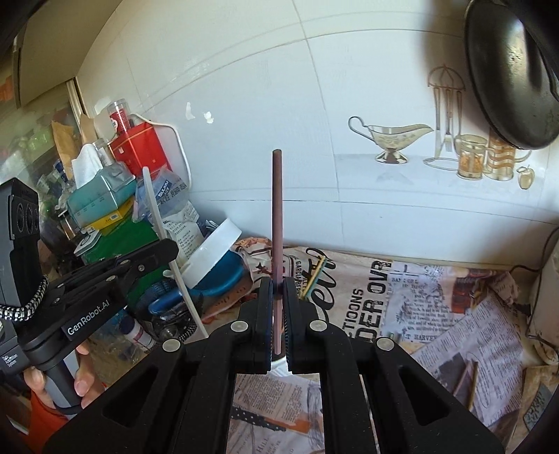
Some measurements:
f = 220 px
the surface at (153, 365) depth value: 5 centimetres
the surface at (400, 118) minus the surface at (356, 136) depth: -5 centimetres
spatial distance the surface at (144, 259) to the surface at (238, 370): 11 centimetres
